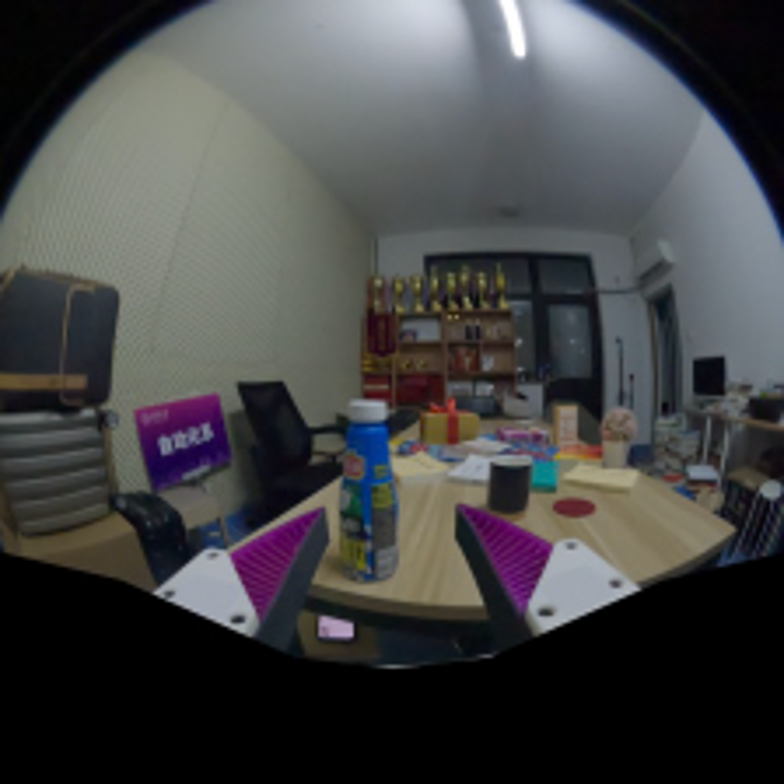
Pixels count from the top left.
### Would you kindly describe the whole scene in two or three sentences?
A wide, fisheye view shows an office-like room with a wooden table holding a bottle, a dark cup, papers and a gift-wrapped box. A black chair, a purple sign and stacked cases are on the left, while a shelf topped with a row of golden trophies stands at the back. Two gripper fingers with purple ribbed pads reach in from the bottom of the view.

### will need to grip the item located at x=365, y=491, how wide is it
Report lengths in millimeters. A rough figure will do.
63 mm.

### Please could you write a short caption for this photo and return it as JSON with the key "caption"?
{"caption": "A gripper faces a cluttered wooden table in an office with trophies on a shelf"}

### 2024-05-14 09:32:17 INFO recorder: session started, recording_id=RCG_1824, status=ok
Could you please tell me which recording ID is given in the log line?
It is RCG_1824.

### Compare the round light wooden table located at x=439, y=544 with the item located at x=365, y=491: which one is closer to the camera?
The item located at x=365, y=491.

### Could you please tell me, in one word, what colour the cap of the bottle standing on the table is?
White

